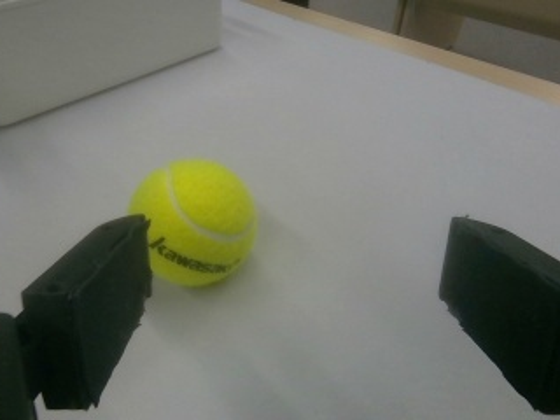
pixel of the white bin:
(63, 48)
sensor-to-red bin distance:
not in this picture
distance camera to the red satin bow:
not visible
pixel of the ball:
(193, 223)
